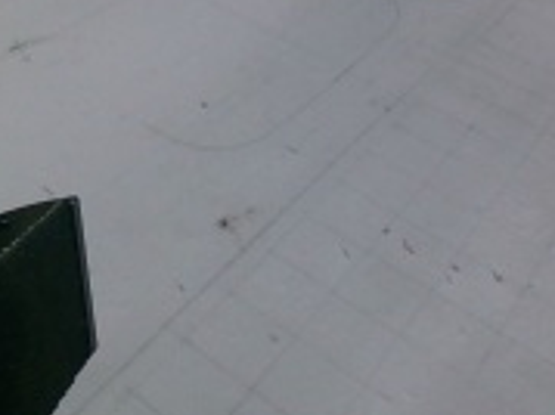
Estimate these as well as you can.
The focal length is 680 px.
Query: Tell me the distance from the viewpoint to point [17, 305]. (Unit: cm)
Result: 8.1 centimetres
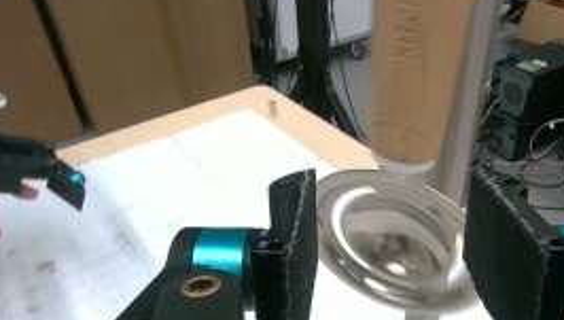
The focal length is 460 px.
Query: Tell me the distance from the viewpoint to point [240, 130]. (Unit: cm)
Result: 71.2 centimetres
